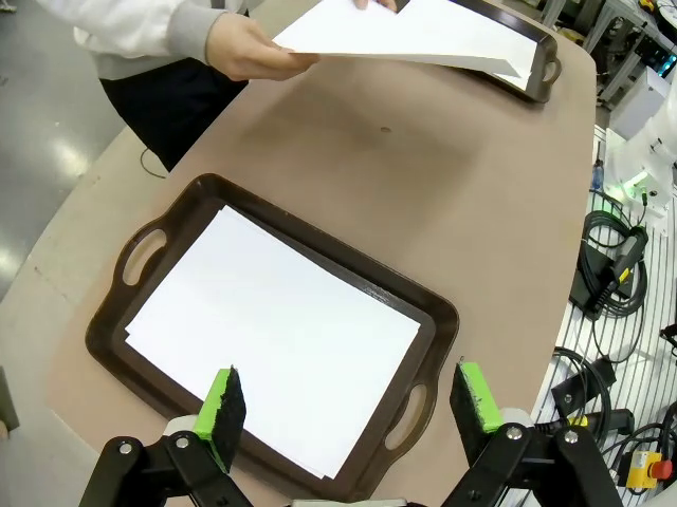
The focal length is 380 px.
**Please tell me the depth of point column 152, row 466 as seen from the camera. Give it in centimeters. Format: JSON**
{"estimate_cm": 8.7}

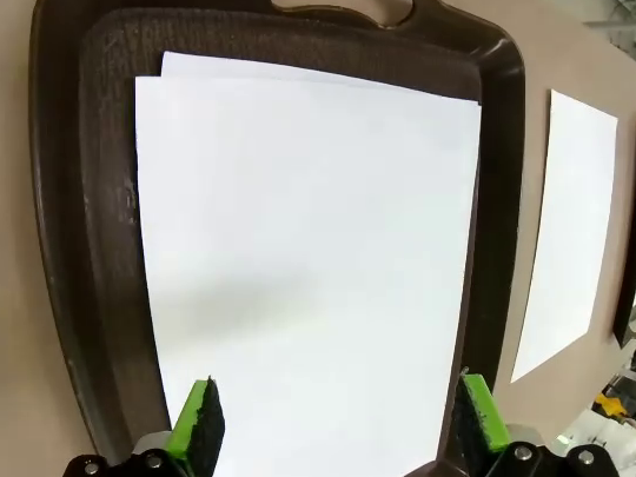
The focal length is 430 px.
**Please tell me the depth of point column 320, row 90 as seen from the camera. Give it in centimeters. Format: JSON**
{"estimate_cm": 20.4}

